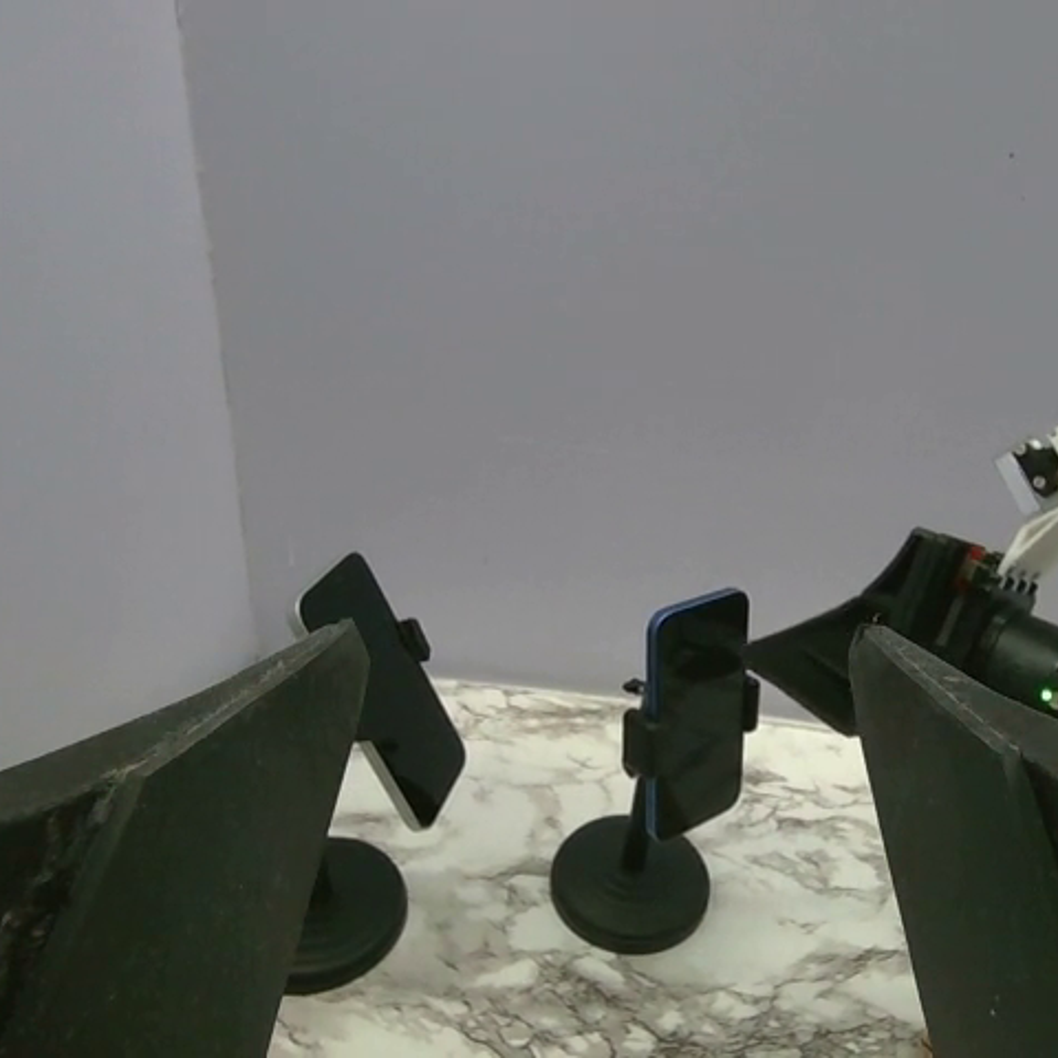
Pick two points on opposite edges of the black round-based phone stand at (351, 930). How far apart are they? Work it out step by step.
Physical size ≈ 9.3 cm
Endpoints: (336, 986), (375, 849)
Apparent size = sqrt((375 - 336)^2 + (986 - 849)^2) = 142 px
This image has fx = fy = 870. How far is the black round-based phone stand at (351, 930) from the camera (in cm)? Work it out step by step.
Distance = focal length * physical size / apparent size = 870 * 9.3 / 142 = 57.0 cm
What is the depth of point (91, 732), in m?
0.56
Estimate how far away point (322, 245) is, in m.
0.65
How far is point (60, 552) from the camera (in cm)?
51.8
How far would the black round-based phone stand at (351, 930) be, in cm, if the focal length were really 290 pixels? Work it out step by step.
Distance = focal length * physical size / apparent size = 290 * 9.3 / 142 = 19.0 cm
